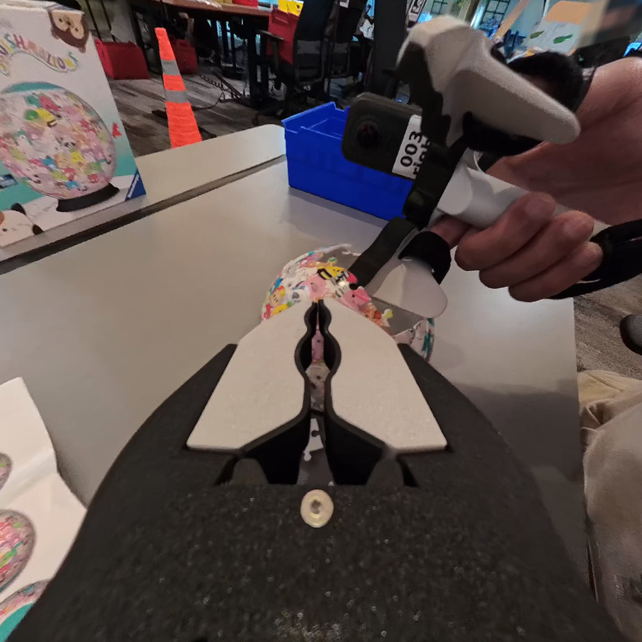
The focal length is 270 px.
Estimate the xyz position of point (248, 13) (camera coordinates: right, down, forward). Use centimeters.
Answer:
(-58.9, -250.5, 219.2)

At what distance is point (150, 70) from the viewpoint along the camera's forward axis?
3.52 m

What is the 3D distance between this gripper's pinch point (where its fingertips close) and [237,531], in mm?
108

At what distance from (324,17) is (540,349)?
10.680 ft

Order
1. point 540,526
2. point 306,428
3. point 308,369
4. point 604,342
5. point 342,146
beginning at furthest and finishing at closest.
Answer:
point 604,342
point 342,146
point 308,369
point 306,428
point 540,526

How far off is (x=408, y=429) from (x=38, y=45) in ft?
1.54

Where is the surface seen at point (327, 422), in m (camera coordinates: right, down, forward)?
(0.002, 0.028, 0.073)

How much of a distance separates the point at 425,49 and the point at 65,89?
42.2cm

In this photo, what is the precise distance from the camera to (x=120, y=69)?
3044 millimetres

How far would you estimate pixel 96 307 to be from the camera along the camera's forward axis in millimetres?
277

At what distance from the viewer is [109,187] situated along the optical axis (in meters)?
0.38

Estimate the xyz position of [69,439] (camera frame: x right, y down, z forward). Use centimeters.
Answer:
(-18.6, 8.8, 19.9)

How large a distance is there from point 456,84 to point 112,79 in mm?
4614

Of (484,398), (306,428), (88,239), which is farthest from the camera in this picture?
(88,239)

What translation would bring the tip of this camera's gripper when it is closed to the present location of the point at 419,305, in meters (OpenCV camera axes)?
(0.060, 0.000, 0.019)

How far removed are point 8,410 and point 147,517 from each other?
0.850 ft

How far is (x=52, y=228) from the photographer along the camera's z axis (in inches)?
13.59

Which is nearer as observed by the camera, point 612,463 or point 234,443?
point 234,443

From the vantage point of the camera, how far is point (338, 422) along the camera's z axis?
0.07 meters

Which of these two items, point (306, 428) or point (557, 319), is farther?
point (557, 319)

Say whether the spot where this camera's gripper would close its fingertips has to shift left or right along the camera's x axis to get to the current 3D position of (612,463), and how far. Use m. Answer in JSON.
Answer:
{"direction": "right", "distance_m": 0.236}

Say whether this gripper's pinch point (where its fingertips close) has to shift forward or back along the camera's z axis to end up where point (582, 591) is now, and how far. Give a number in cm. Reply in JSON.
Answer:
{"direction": "back", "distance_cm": 10.0}

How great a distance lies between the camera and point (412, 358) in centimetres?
8.9

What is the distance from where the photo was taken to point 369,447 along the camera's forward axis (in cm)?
6.5

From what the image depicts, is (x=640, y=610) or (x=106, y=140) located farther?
(x=106, y=140)

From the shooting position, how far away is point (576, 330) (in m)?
1.38

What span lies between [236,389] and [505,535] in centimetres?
6.7
